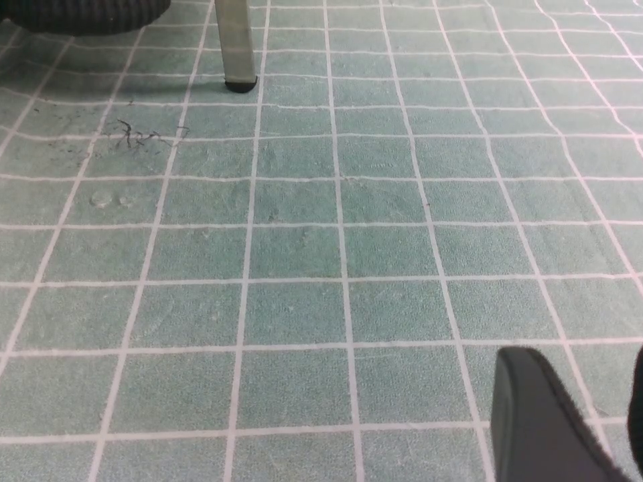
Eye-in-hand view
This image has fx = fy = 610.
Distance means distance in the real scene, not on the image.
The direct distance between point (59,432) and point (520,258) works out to two hundred twenty-eight millimetres.
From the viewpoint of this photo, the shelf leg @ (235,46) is four hundred seven millimetres away.
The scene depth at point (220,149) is three hundred seventy-nine millimetres.
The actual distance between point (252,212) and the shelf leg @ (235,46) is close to one hundred thirty-four millimetres.
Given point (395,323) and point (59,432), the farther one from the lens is point (395,323).
